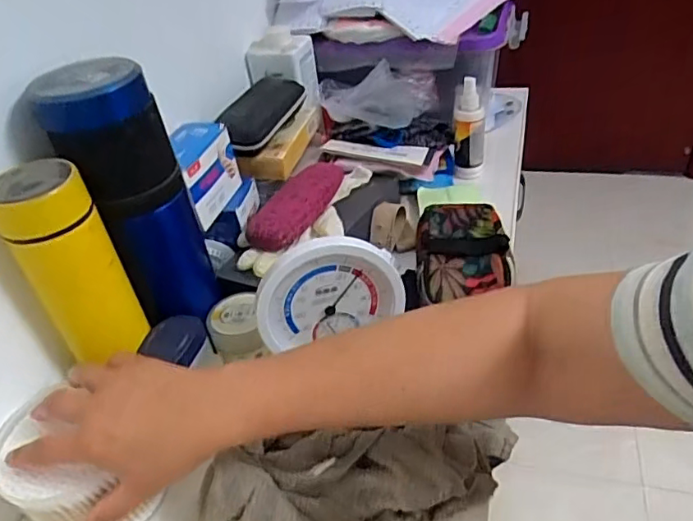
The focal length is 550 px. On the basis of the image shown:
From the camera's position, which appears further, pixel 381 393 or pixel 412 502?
pixel 412 502

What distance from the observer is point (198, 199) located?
0.559 m

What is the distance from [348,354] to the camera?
0.351 m

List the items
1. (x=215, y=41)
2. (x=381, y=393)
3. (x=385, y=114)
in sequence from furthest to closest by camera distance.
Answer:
1. (x=215, y=41)
2. (x=385, y=114)
3. (x=381, y=393)

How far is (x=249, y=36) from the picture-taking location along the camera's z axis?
1.099m

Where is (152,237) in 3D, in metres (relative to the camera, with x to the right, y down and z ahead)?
(-0.164, -0.020, 0.473)

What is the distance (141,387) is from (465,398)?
21.2cm

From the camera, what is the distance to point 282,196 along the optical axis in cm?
59.4

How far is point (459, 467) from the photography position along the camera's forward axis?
0.392 metres

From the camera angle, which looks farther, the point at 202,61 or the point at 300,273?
the point at 202,61

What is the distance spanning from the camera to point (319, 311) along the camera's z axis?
49.0cm

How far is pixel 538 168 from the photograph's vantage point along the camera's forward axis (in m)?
2.432

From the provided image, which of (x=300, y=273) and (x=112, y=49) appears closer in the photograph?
(x=300, y=273)

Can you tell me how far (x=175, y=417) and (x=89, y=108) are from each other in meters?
0.222

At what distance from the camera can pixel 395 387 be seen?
0.341m

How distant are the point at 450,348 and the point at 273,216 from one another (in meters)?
0.288

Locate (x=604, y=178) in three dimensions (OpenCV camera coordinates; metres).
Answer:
(1.158, -0.366, 2.463)

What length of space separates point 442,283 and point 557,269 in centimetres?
218.1

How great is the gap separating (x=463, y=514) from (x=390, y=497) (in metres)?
0.058

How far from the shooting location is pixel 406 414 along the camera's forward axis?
0.350 meters

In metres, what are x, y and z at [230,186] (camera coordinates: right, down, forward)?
(-0.129, -0.082, 0.620)

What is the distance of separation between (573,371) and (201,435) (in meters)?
0.229

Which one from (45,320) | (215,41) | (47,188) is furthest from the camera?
(215,41)
